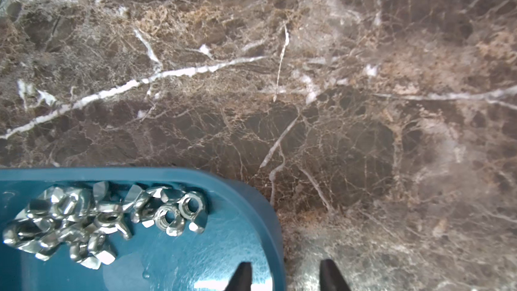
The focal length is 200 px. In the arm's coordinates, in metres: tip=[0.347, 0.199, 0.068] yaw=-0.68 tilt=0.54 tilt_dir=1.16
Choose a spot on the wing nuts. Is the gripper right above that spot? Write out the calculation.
Wing nuts: at (97, 220)
Going straight down, the gripper lands at: (282, 274)
Error right in the picture ~ -0.153 m
Error up in the picture ~ 0.008 m
Picture right, in the arm's axes = (cos(yaw), sin(yaw)) = (cos(-0.68), sin(-0.68)) = (0.778, -0.629)
Picture up, in the arm's axes = (-sin(yaw), cos(yaw)) = (0.629, 0.778)
Move = error right * picture right + error up * picture up = -0.153 * (0.778, -0.629) + 0.008 * (0.629, 0.778) = (-0.114, 0.102) m
New position = tip + move = (0.347, 0.199) + (-0.114, 0.102) = (0.233, 0.301) m
Length of the move = sqrt((-0.114)**2 + 0.102**2) = 0.153 m
Lined up (within 0.02 m)? 0.153 >= 0.02, so no
